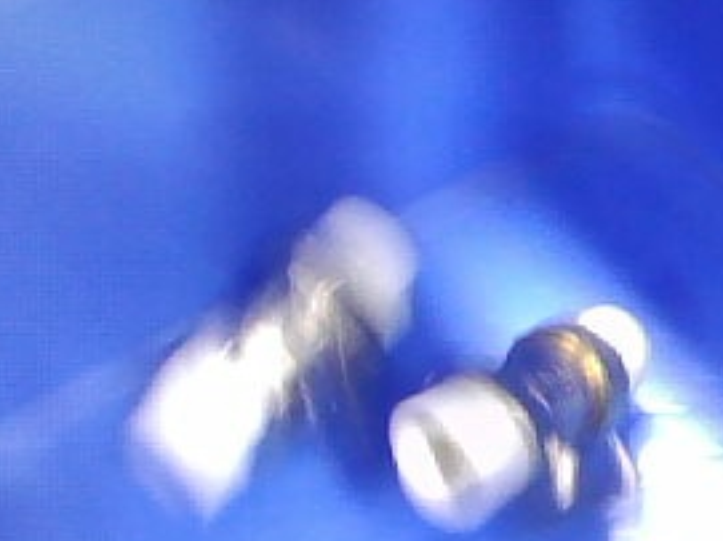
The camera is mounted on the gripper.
Operator: What's the as-the-crow-flies distance from pixel (433,363) to pixel (545,267), in mm? A rough figure will do. Number only.
Robot: 58
Operator: What's the depth to pixel (625,486), in mm? A rough figure will do. Number only.
Robot: 389
Operator: Checking: how far is pixel (625,486) from pixel (460,310), in mm? A rough figure will do. Number only.
Robot: 97
